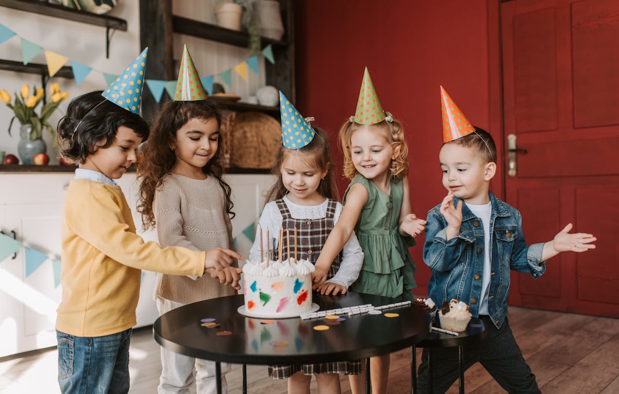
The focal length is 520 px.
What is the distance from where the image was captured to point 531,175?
311 centimetres

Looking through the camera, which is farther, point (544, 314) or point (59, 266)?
point (544, 314)

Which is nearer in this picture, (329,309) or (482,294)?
(329,309)

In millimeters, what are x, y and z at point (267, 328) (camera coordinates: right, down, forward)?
(-76, 242, 960)

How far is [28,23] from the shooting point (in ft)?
9.07

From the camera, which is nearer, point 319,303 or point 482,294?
point 319,303

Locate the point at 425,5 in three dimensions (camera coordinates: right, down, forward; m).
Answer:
(0.76, -1.26, 3.44)

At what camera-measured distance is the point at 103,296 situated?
1.19 meters

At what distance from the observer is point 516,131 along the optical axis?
3.17 meters

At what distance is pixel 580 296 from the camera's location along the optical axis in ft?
9.78

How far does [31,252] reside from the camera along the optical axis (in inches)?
91.4

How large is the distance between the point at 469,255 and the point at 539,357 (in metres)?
1.13

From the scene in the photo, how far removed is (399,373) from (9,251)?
1738 millimetres

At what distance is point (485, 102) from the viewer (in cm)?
321

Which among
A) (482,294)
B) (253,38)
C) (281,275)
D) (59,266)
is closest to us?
(281,275)

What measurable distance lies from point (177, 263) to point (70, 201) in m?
0.29

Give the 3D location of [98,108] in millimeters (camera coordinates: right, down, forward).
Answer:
(-500, -211, 1240)

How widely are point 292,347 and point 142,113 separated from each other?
256cm

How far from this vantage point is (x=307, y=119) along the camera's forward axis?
1.59m

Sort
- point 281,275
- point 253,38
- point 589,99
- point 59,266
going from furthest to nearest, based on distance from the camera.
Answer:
1. point 253,38
2. point 589,99
3. point 59,266
4. point 281,275

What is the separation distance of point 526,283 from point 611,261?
473mm

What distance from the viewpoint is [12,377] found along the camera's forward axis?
2.09m

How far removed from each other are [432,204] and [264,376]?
1.81 metres
